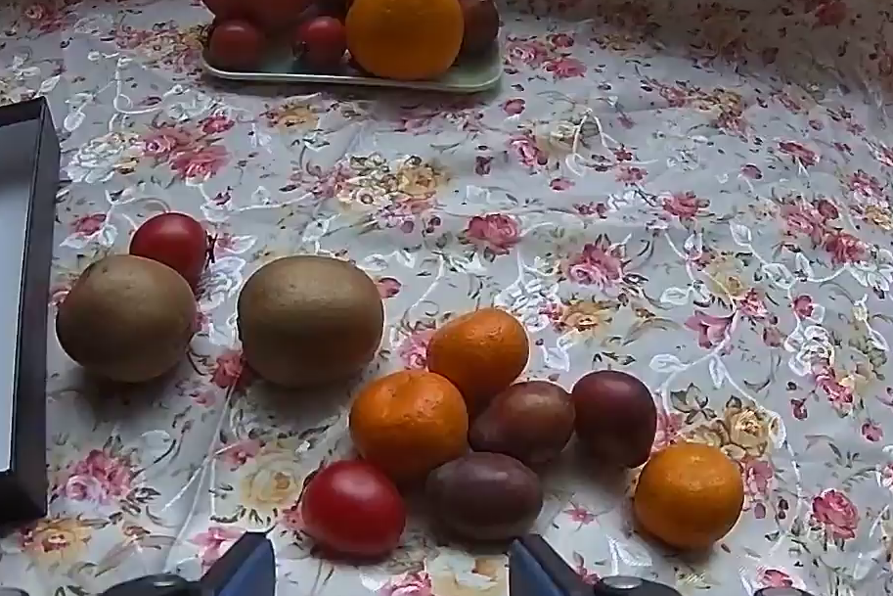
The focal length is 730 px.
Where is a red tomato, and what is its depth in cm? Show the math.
Position in the image: (350, 507)
Opposite edges: (303, 492), (403, 525)
Span in the image = √((403 − 303)² + (525 − 492)²) = 105 px
True span ≈ 3.6 cm
Distance from the camera = focal length × true span ÷ span in the image = 730 × 3.6 ÷ 105 = 25.0 cm
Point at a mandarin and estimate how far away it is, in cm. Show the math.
Position in the image: (405, 419)
Opposite edges: (357, 450), (459, 393)
Span in the image = √((459 − 357)² + (450 − 393)²) = 117 px
True span ≈ 4.2 cm
Distance from the camera = focal length × true span ÷ span in the image = 730 × 4.2 ÷ 117 = 26.2 cm
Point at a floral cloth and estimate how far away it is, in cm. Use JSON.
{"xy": [769, 167], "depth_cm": 39.9}
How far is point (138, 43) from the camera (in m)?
0.427
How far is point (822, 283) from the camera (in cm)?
35.2
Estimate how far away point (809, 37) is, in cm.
45.7
